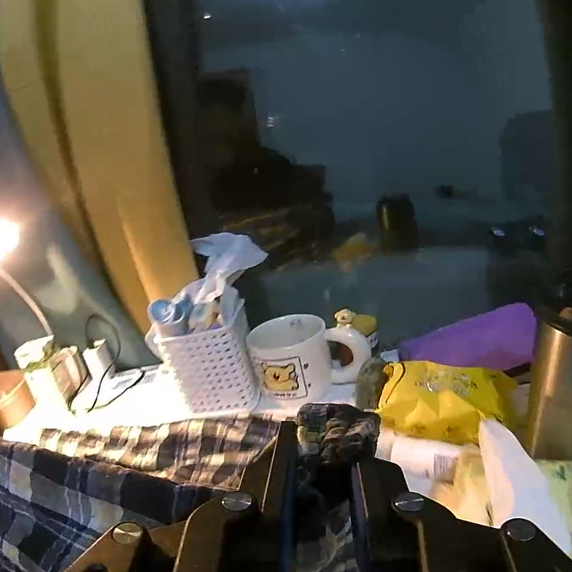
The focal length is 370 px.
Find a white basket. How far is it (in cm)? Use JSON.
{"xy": [208, 366], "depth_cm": 41.8}
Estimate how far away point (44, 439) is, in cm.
40.4
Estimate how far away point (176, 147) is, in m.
0.431
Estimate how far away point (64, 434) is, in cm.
41.3
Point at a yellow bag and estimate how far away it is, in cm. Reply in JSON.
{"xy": [429, 400], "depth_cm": 31.2}
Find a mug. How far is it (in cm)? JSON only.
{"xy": [290, 355], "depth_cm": 41.3}
